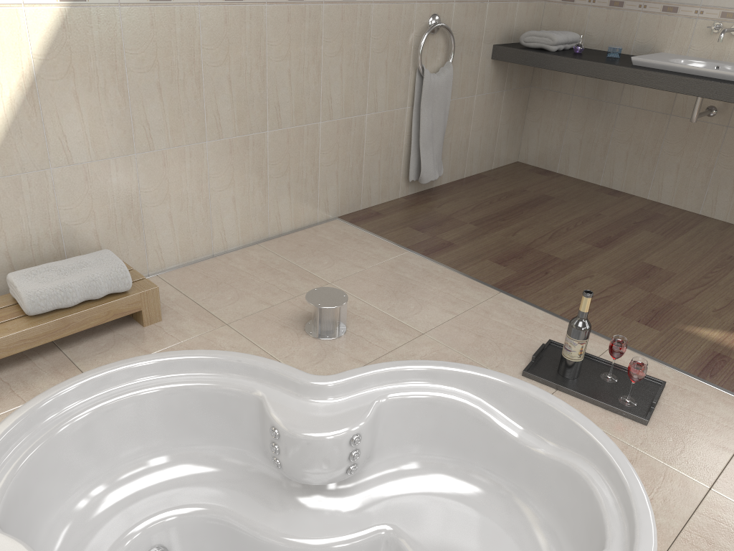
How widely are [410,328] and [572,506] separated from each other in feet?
2.62

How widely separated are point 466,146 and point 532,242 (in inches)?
38.7

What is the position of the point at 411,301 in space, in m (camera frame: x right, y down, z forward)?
(0.18, 0.10, 2.51)

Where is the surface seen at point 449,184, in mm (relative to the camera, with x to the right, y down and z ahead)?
(493, -544, 3815)

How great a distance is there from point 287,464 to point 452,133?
7.76 ft

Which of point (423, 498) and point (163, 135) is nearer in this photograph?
point (423, 498)

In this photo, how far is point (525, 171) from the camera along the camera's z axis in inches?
164

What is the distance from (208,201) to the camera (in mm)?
2643

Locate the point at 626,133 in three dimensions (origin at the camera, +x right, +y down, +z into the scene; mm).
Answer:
(1542, -840, 3771)

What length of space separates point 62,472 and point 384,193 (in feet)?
6.98

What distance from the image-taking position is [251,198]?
2801 mm

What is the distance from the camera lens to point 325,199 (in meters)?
3.14

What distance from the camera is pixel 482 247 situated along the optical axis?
302cm

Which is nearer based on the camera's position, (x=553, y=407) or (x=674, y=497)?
(x=674, y=497)

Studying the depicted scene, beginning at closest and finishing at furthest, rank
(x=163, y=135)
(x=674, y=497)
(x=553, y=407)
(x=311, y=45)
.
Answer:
(x=674, y=497), (x=553, y=407), (x=163, y=135), (x=311, y=45)

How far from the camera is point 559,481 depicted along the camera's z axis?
1.91m

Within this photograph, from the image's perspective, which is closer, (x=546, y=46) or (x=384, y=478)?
(x=384, y=478)

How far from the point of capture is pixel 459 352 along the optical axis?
7.23 ft

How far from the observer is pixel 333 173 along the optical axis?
3.11m

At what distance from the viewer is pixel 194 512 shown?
2.03 meters

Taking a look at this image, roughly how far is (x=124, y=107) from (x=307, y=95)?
0.85 metres

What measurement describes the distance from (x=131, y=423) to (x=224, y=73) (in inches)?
53.3

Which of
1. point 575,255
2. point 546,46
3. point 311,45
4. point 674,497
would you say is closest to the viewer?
point 674,497
